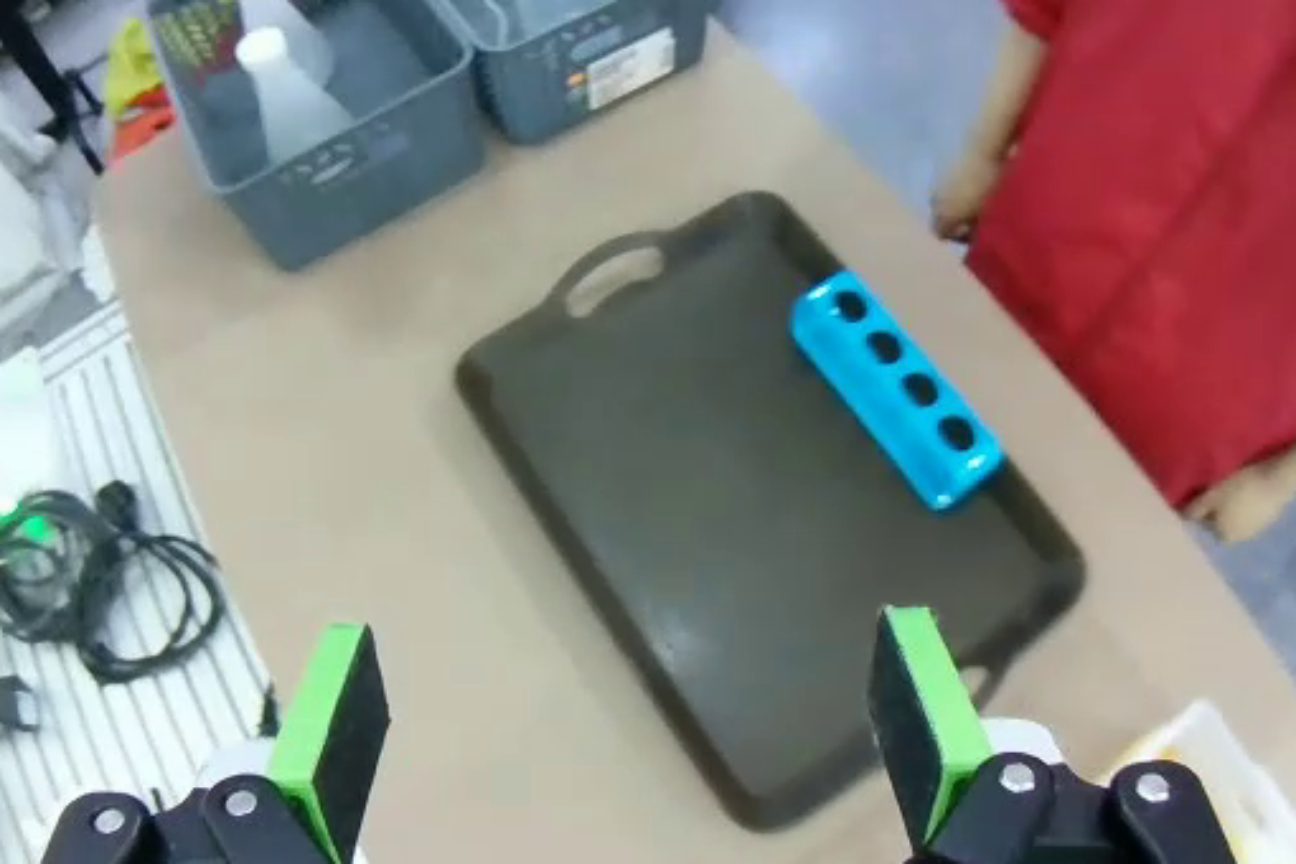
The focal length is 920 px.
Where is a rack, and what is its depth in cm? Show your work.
Location: (898, 390)
Edge pixels: (810, 291), (976, 490)
Apparent size = sqrt((976 - 810)^2 + (490 - 291)^2) = 259 px
Real size ≈ 17.4 cm
Depth = focal length * real size / apparent size = 920 * 17.4 / 259 = 61.8 cm
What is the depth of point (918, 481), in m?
0.595
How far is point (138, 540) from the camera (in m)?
0.752
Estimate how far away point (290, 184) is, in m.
0.647
